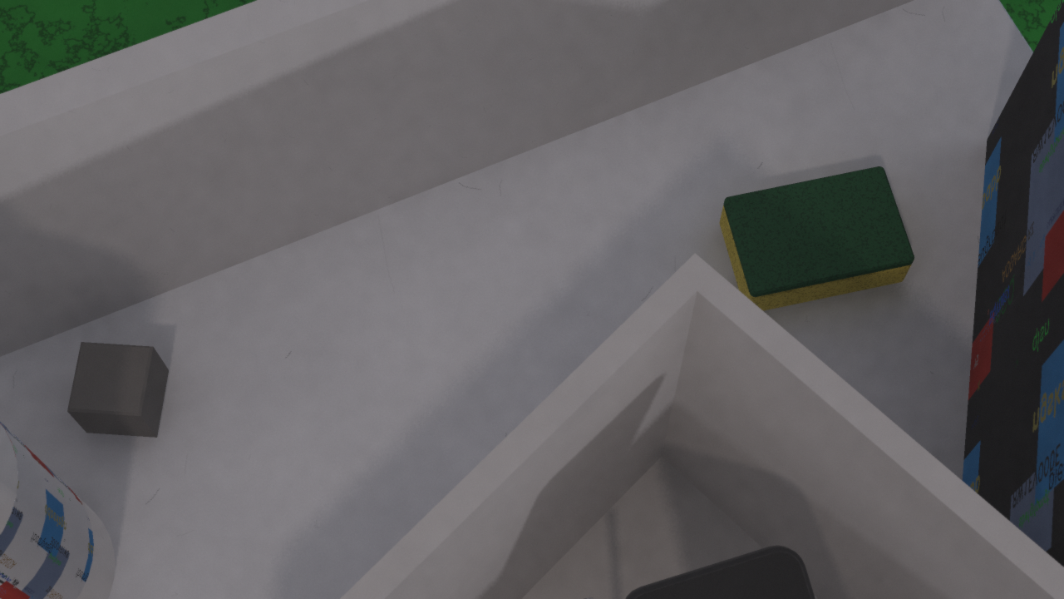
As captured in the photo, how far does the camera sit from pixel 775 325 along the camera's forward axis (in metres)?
0.60

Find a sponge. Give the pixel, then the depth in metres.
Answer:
(816,239), 0.820 metres

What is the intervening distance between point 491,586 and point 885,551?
0.569 feet

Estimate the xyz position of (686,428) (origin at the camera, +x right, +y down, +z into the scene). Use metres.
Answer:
(0.073, 0.061, 0.738)

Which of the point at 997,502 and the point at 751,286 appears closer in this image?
the point at 997,502

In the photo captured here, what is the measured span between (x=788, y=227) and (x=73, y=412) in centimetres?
38.1

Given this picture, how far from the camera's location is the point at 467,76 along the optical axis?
0.78 meters

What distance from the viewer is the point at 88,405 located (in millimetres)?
781

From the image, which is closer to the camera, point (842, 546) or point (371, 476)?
point (842, 546)

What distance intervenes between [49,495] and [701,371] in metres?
0.29

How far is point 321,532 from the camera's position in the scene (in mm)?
793

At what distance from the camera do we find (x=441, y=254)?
33.55 inches

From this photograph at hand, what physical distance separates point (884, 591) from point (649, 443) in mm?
132

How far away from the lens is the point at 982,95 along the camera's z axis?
887 millimetres

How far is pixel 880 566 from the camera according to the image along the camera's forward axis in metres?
0.67

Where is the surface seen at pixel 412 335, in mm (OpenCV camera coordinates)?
(-64, 19, 834)

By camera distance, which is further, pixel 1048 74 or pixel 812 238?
pixel 812 238

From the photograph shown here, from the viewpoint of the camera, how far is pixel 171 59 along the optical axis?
0.68 m
